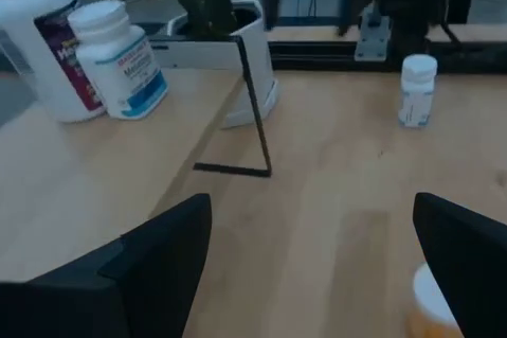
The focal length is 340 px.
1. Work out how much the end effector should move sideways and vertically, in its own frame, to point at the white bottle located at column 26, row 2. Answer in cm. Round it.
left 18 cm and up 7 cm
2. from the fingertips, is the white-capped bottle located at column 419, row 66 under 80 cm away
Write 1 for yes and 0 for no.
1
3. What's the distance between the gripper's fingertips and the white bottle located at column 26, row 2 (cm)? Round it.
24 cm
